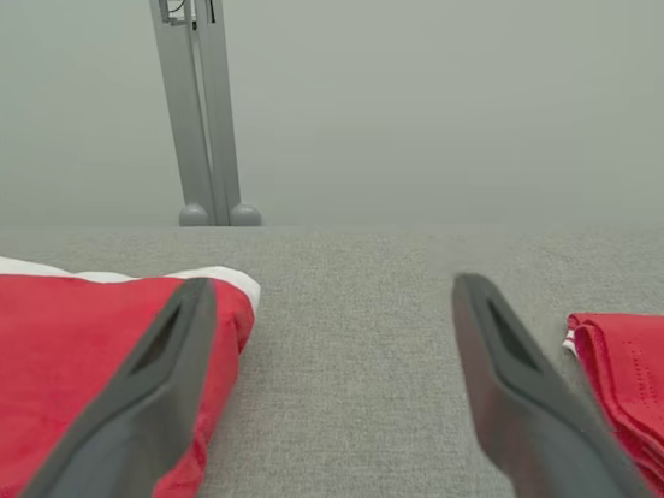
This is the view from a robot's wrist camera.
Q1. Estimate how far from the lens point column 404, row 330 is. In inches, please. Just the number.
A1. 13.8

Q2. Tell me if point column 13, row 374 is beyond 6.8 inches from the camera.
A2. yes

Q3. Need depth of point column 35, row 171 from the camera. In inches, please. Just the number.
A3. 29.6

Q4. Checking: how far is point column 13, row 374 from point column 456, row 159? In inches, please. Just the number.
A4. 22.8

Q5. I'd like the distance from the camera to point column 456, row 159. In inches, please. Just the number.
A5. 28.7

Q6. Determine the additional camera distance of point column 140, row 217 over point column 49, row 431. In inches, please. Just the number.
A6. 21.7

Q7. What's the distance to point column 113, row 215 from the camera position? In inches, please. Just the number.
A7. 30.9

